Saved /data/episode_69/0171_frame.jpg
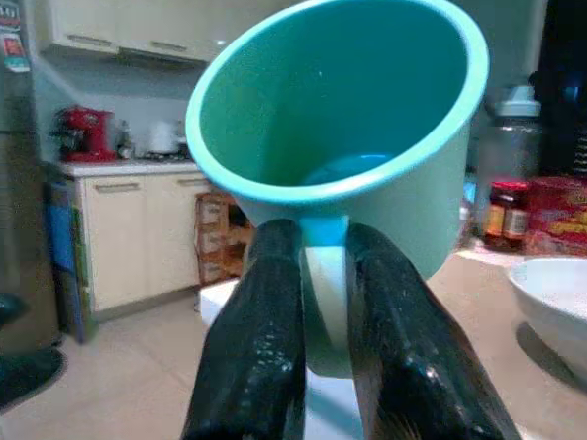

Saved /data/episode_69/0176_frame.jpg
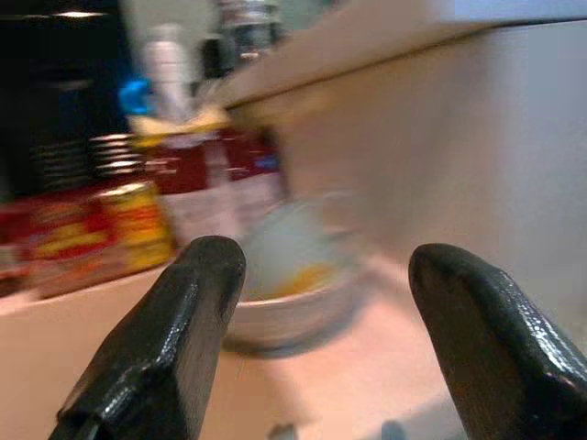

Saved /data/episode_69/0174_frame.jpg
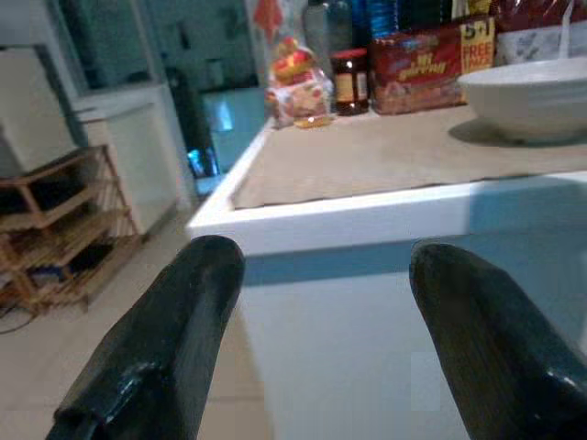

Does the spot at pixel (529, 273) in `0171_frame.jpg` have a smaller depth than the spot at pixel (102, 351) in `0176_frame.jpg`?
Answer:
no
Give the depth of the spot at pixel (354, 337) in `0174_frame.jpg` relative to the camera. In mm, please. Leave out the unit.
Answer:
356
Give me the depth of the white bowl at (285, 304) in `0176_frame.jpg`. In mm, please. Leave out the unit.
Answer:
226
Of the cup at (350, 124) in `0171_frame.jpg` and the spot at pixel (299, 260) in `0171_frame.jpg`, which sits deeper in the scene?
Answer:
cup at (350, 124) in `0171_frame.jpg`
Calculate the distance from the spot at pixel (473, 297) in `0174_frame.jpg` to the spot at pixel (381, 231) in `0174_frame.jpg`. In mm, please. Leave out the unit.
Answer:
218
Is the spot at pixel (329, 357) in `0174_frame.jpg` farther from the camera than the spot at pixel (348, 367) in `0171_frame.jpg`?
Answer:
yes
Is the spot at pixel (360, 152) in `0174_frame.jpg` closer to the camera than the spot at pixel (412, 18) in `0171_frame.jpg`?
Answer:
no
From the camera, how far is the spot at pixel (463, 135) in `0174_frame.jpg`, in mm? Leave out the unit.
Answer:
435
